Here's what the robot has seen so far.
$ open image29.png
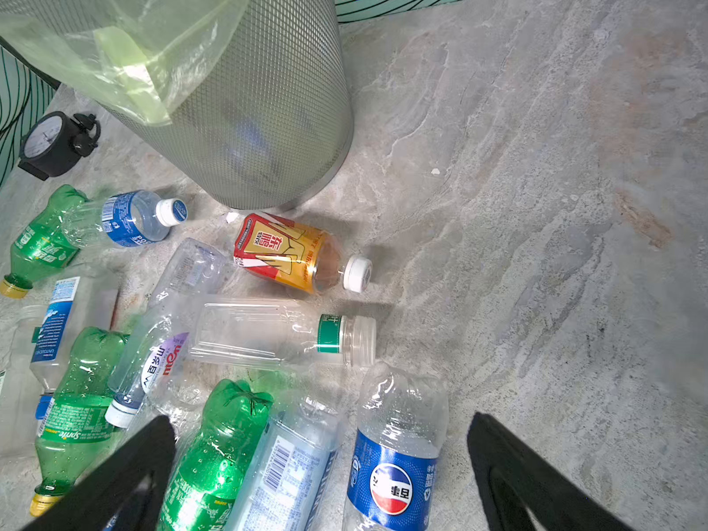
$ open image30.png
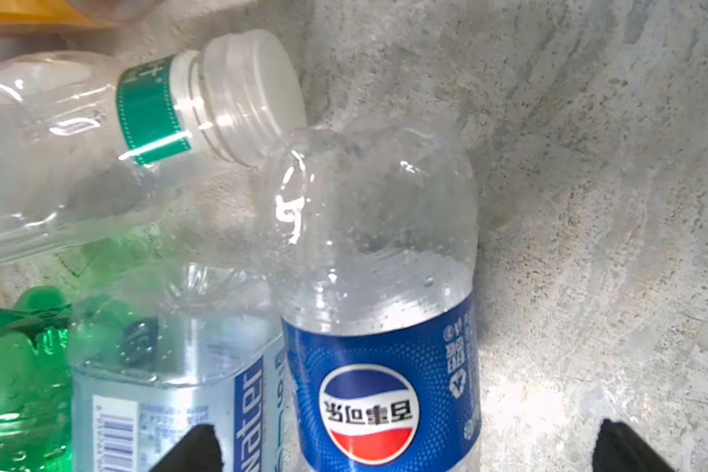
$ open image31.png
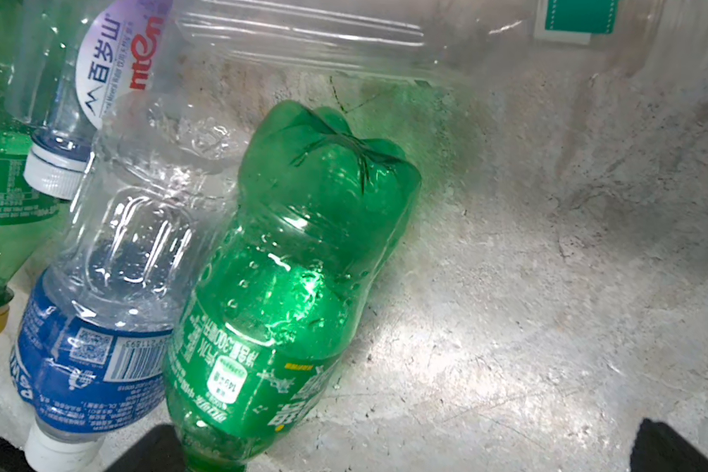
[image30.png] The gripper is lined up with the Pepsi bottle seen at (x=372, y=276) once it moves 0.007 m left and 0.013 m up.
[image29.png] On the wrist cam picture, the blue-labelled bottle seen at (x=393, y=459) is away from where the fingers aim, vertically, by 0.107 m down.
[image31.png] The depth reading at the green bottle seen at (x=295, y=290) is 0.150 m.
